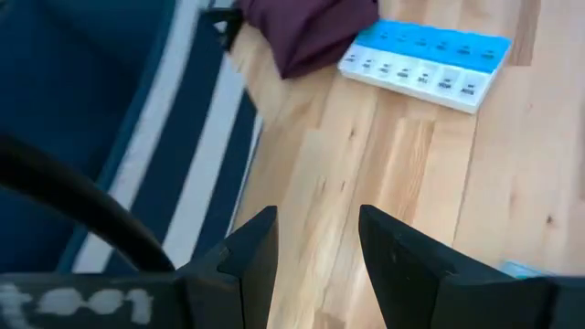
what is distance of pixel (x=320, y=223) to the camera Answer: 39.1 centimeters from the camera.
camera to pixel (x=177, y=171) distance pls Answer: The depth is 29.0 centimeters.
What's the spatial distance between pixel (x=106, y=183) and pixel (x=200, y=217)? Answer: About 15.1 centimeters, straight-line.
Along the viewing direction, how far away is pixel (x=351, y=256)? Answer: Roughly 36.0 centimeters from the viewpoint.
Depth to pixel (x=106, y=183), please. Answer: Somewhere near 21.2 centimeters.
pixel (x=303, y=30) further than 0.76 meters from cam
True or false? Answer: false
